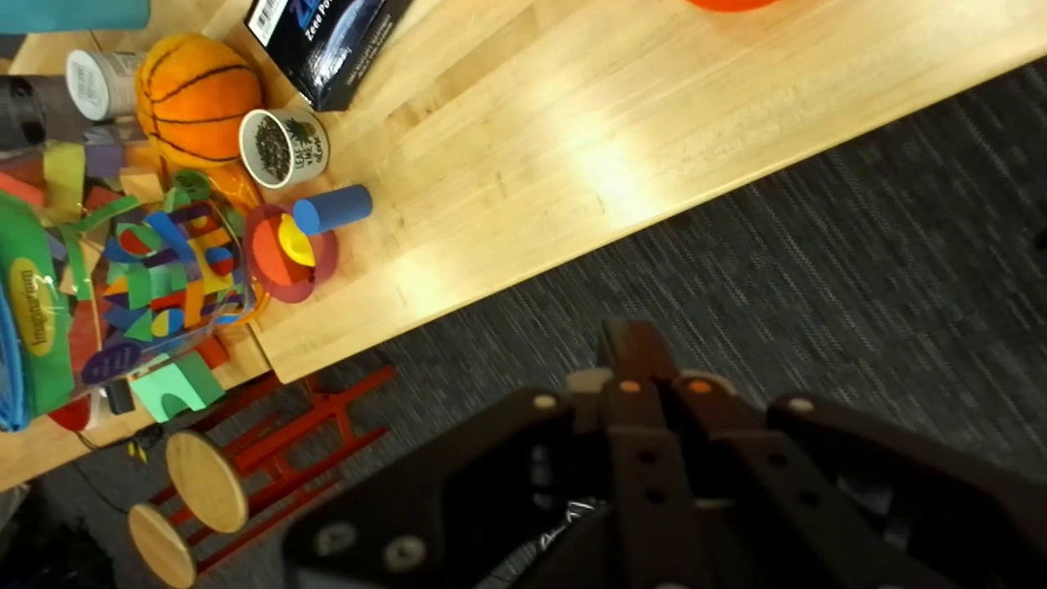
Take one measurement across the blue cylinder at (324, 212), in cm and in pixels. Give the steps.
Actual size ≈ 8.4 cm
Endpoints: (294, 220), (371, 200)
Size in pixels = √((371 − 294)² + (220 − 200)²) = 80 px
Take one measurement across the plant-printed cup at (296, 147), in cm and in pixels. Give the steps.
Actual size ≈ 9.9 cm
Endpoints: (239, 151), (329, 146)
Size in pixels = √((329 − 239)² + (151 − 146)²) = 90 px
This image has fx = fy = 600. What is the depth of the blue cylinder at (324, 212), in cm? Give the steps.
Distance = focal length × actual size / size in pixels = 600 × 8.4 / 80 = 63.0 cm
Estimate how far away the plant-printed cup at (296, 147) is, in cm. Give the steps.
Distance = focal length × actual size / size in pixels = 600 × 9.9 / 90 = 66.0 cm
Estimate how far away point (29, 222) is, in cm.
55.4
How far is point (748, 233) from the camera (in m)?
1.489
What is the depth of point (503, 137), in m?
0.559
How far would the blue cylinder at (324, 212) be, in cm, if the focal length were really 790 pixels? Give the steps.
Distance = focal length × actual size / size in pixels = 790 × 8.4 / 80 = 83.0 cm
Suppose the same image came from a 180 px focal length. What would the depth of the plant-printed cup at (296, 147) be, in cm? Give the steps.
Distance = focal length × actual size / size in pixels = 180 × 9.9 / 90 = 19.8 cm
